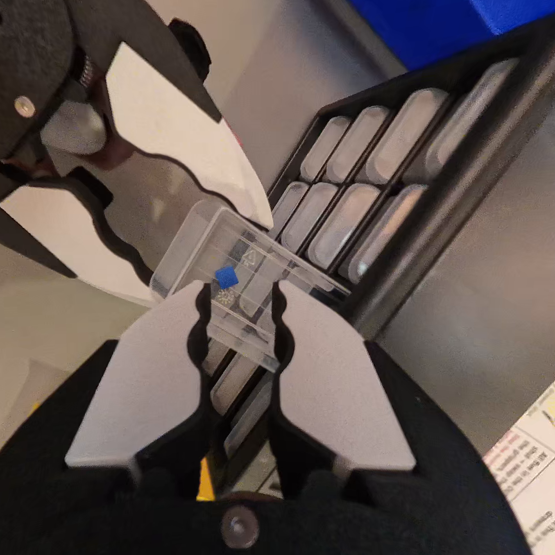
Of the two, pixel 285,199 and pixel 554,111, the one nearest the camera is pixel 554,111.
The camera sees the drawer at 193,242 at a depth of 5.6 inches.
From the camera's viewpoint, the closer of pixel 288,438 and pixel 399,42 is pixel 288,438.
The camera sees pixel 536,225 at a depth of 6.3 inches.
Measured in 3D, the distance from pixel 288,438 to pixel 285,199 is 9.5 inches.
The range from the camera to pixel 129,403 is 2.6 inches.
